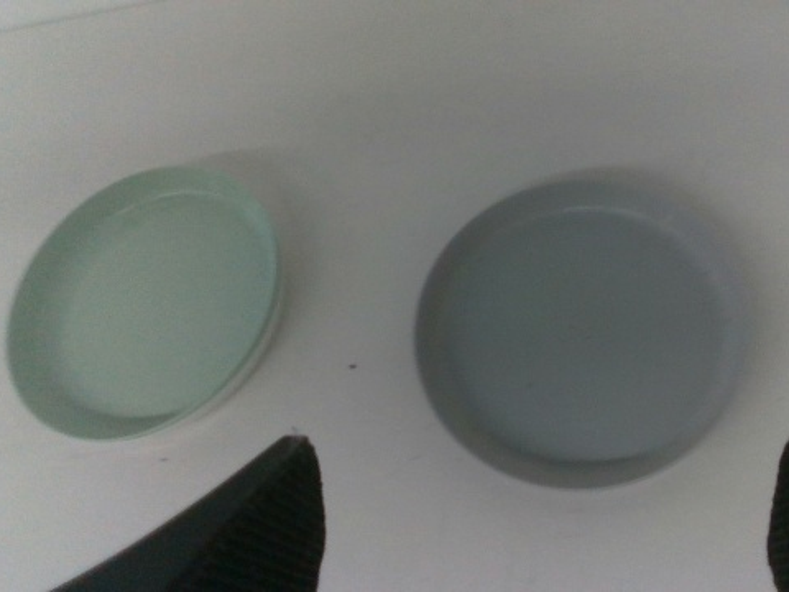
Width across the white bowl located at (x=255, y=346), please.
0.179m

Report the depth value at the white bowl located at (x=255, y=346).
0.447m

